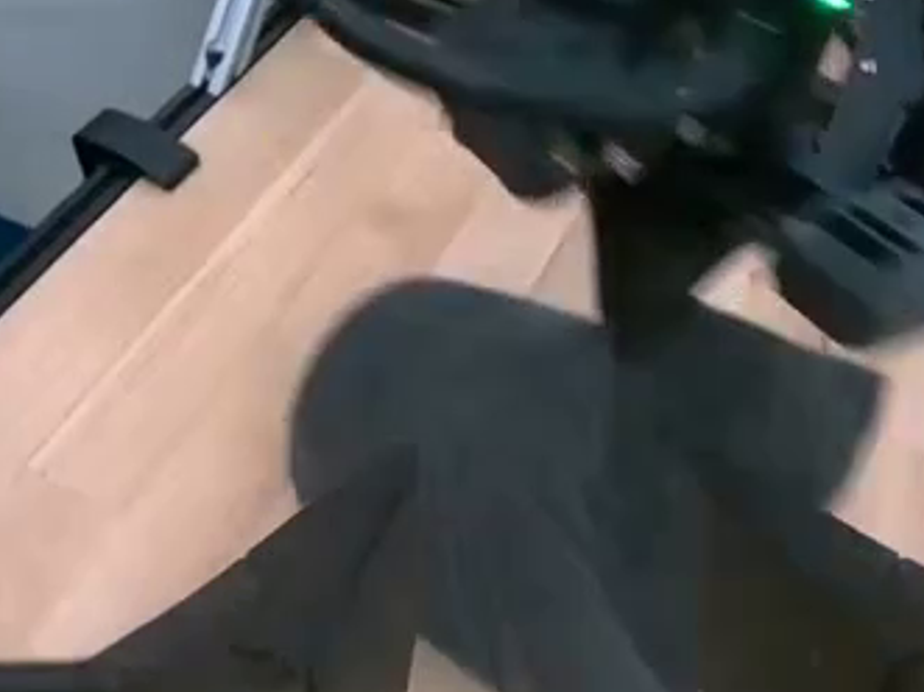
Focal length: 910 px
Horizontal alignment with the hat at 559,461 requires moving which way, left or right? right
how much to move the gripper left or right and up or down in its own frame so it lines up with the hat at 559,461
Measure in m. right: 0.025; down: 0.124
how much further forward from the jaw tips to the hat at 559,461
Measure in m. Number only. 0.226
